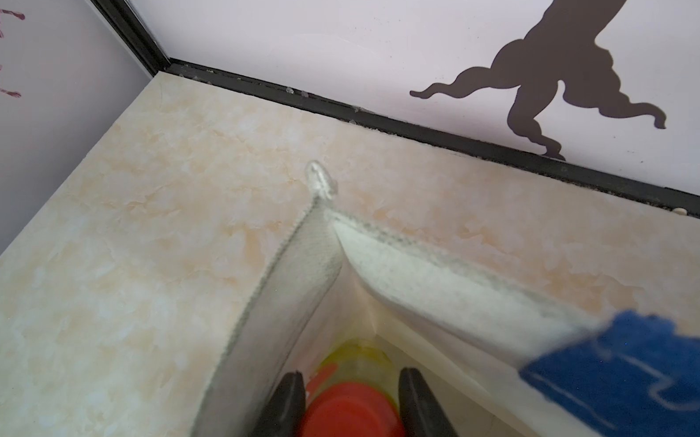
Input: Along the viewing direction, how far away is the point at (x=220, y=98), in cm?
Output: about 45.2cm
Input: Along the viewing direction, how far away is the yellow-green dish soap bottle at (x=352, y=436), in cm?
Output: about 6.8cm
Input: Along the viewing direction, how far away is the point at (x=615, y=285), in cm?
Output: about 27.4cm
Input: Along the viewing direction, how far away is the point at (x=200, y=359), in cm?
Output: about 29.9cm
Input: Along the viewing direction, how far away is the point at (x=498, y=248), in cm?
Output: about 30.3cm
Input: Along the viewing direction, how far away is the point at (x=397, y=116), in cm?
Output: about 41.0cm
